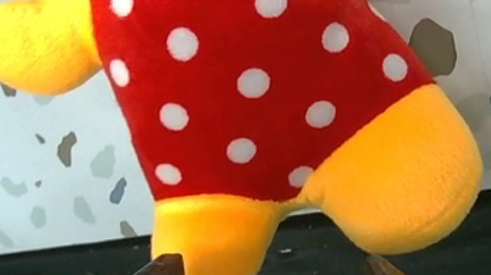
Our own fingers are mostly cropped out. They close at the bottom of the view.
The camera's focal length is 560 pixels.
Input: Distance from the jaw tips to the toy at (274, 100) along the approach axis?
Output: around 3.1 cm
